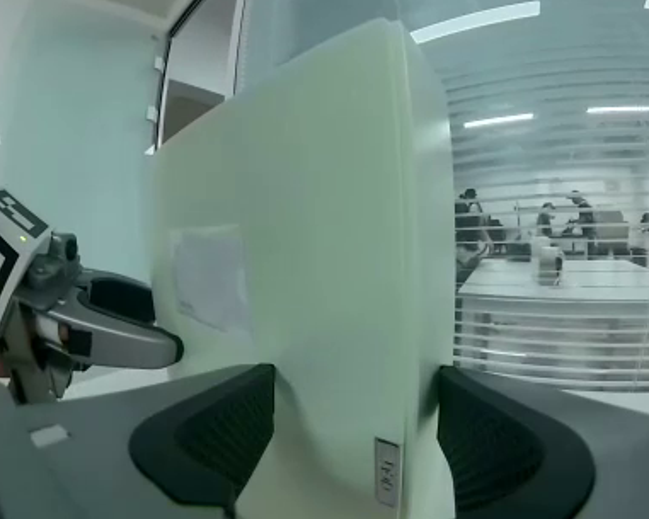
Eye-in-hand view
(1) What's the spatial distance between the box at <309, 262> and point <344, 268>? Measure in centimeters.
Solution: 1.4 cm
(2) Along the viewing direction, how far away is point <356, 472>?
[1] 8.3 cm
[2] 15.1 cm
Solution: [1]
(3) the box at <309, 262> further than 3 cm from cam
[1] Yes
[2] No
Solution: [1]
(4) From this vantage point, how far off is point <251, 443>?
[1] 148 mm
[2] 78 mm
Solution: [2]
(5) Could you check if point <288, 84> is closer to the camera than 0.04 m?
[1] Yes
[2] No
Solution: [2]
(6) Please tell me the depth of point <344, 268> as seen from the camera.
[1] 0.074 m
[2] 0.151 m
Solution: [1]
